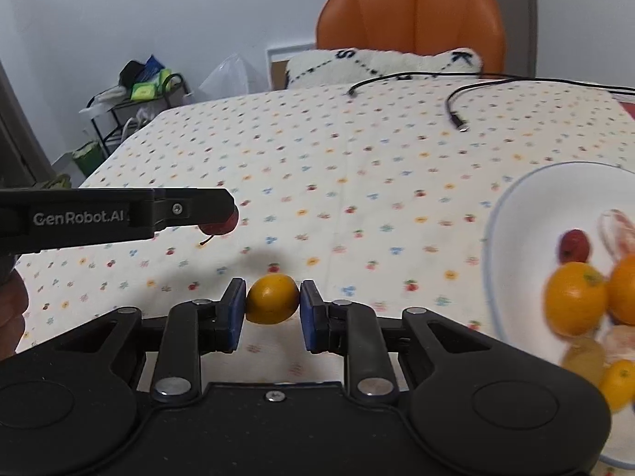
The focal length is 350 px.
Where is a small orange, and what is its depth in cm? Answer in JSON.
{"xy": [272, 299], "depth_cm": 12.4}
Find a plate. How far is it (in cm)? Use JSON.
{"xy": [533, 195], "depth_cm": 17.3}
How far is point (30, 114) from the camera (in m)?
2.118
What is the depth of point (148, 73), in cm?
171.7
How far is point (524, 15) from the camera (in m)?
1.130
